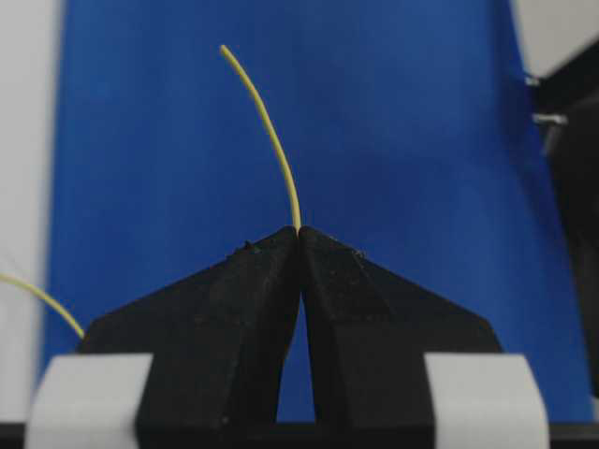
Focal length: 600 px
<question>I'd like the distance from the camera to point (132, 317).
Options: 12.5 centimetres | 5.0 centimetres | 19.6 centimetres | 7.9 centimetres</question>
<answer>7.9 centimetres</answer>
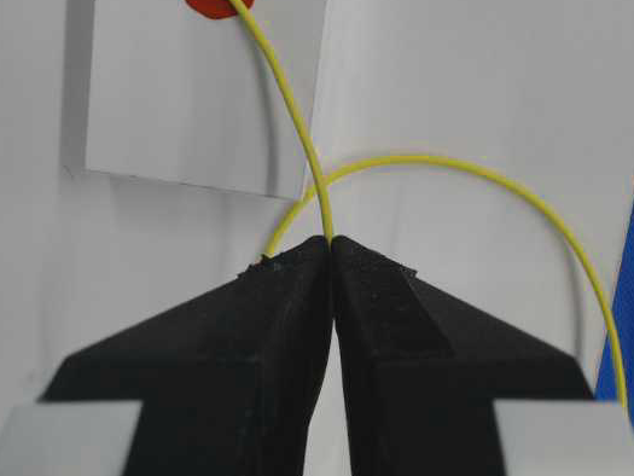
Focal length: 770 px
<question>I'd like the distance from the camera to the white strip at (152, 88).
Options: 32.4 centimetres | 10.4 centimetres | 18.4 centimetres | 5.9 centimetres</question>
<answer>18.4 centimetres</answer>
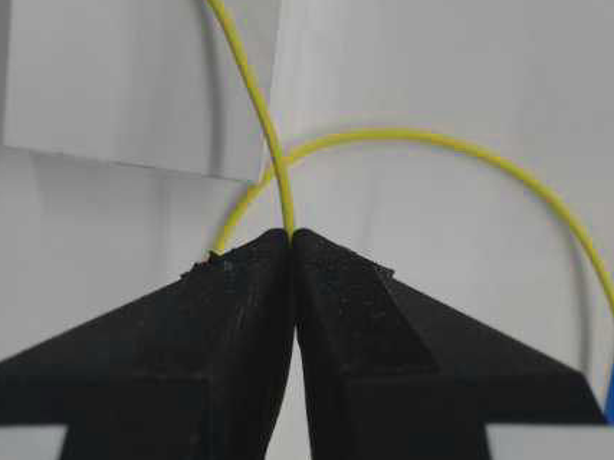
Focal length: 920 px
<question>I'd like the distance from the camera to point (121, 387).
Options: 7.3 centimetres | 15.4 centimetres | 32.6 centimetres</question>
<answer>7.3 centimetres</answer>
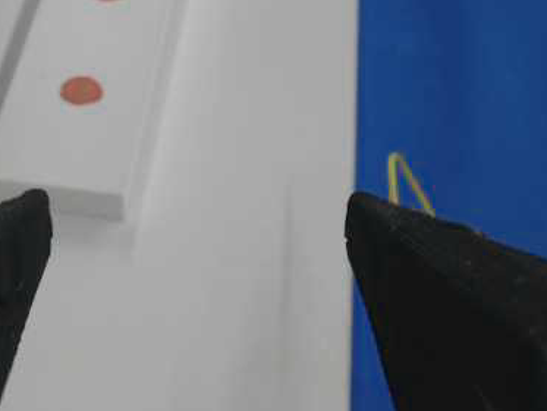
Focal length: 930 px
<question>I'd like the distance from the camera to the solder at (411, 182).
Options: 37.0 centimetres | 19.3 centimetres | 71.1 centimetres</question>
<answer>37.0 centimetres</answer>
